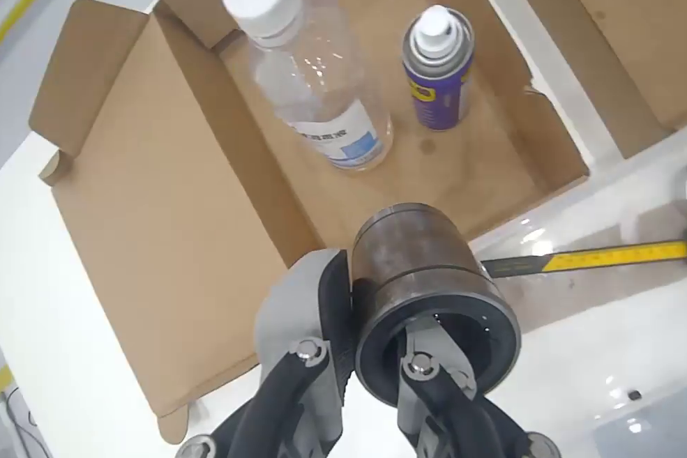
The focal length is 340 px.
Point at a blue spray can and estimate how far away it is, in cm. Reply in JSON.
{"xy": [438, 44], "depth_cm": 18.4}
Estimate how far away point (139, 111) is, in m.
0.30
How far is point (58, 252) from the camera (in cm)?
40.2
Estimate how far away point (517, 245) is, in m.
0.28
